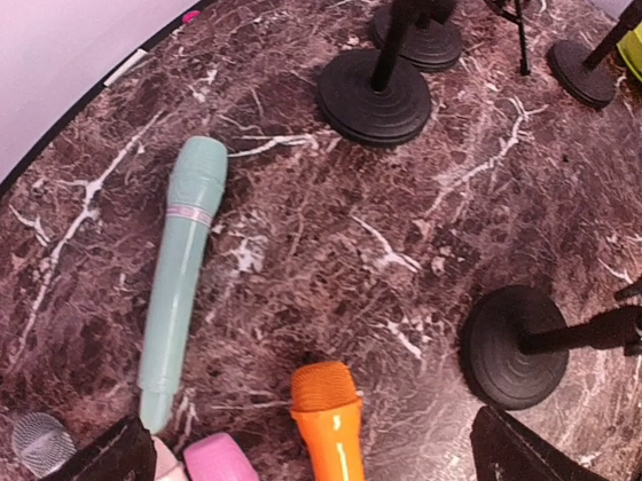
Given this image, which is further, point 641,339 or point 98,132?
point 98,132

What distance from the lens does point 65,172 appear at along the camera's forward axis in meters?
0.32

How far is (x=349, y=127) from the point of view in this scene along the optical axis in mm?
341

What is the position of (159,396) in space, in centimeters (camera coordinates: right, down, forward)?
(-11.5, 11.3, 25.2)

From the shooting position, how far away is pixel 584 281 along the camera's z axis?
33.3 centimetres

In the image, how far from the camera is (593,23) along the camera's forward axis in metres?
0.47

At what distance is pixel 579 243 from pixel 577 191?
0.195ft

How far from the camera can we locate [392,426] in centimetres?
28.4

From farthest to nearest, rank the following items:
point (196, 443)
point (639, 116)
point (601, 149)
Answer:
point (639, 116)
point (601, 149)
point (196, 443)

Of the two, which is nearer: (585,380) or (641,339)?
(641,339)

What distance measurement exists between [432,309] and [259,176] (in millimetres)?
185

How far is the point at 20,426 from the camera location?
0.21 meters

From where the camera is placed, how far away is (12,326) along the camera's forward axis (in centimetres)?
27.4

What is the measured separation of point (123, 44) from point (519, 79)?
462 millimetres

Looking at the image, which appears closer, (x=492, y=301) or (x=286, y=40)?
(x=492, y=301)

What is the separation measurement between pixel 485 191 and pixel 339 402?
0.23 meters

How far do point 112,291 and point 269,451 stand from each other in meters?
0.18

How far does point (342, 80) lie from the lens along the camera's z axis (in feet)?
1.16

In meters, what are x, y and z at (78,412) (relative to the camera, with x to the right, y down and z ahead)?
(-0.199, 0.145, 0.262)

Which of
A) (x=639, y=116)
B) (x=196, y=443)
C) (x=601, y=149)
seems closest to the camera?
(x=196, y=443)

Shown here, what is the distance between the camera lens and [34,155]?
329 mm

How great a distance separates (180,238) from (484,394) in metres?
0.27

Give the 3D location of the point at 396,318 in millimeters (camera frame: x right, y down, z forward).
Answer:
(60, 63, 309)
